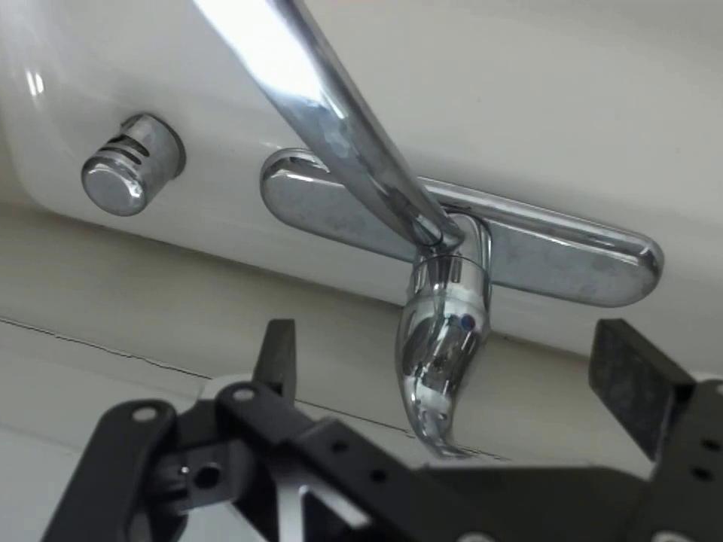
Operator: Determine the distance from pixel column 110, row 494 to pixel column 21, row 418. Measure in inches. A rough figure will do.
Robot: About 13 inches, straight-line.
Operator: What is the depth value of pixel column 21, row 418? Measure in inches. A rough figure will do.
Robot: About 14 inches from the camera.
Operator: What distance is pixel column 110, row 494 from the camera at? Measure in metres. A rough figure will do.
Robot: Its depth is about 0.09 metres.
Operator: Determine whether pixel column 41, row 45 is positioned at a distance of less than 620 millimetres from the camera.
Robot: yes
